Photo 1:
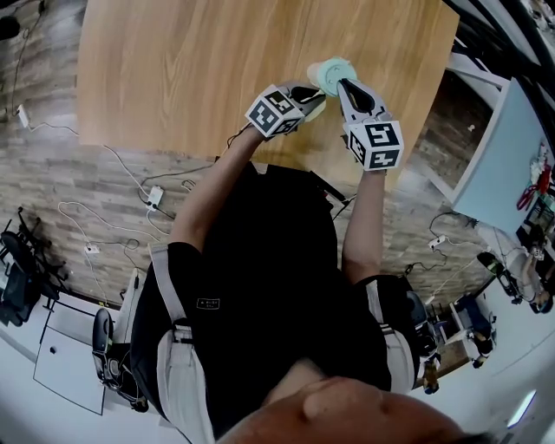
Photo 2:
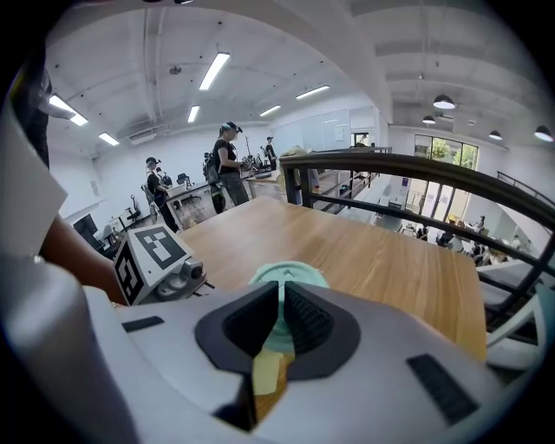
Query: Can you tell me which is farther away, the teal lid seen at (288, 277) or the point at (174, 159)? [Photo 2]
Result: the point at (174, 159)
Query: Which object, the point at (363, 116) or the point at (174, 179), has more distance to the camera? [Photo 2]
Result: the point at (174, 179)
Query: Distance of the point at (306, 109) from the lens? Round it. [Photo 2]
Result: about 14 ft
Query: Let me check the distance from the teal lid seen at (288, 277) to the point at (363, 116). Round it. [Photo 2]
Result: about 18 ft
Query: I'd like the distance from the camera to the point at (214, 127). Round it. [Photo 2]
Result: about 15 ft
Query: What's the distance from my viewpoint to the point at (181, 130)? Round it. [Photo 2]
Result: about 13 ft
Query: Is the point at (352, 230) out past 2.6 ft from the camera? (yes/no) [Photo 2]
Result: no
